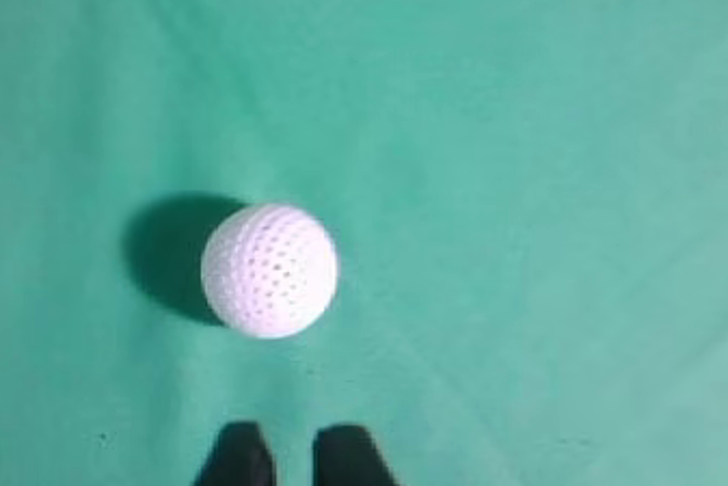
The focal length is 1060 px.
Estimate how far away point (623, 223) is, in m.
0.351
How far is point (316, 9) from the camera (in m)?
0.355
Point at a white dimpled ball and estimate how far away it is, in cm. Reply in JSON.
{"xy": [268, 258], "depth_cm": 30.5}
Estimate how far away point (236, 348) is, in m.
0.339
